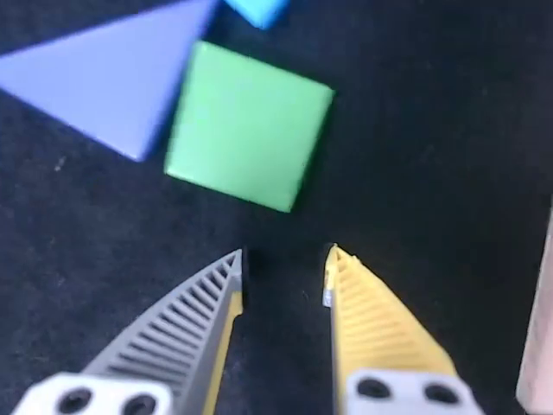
<question>Suppose the image is cut down the middle and the two halves trade places. Would the purple triangle then sit in the left-hand half?</question>
<answer>no</answer>
<question>If a bug swapped left and right in a detector, which object would it wrongly call the right one, the purple triangle or the green square?</question>
<answer>the purple triangle</answer>
